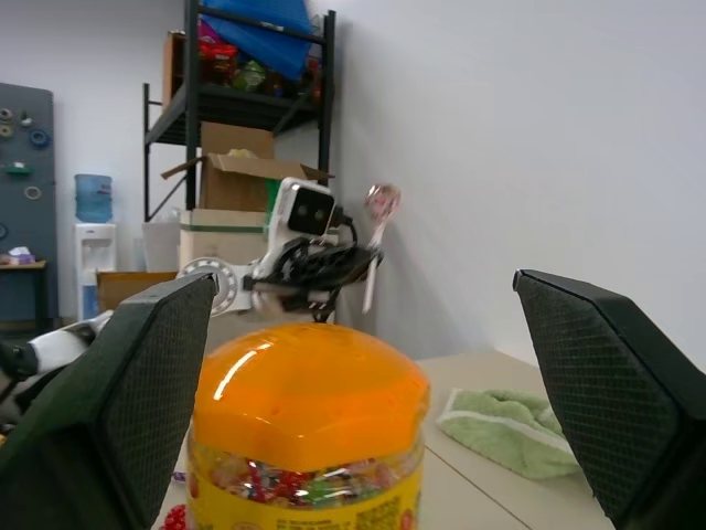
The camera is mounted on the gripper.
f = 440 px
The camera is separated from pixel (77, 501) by 2.2 inches.
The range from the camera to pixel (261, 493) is 8.0 inches.
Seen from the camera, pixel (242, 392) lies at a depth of 8.5 inches.
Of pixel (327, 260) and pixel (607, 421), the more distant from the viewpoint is pixel (327, 260).
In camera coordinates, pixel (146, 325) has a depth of 2.7 inches.
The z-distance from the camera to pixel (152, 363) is 2.7 inches.
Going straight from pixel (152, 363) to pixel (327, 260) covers 11.0 inches.
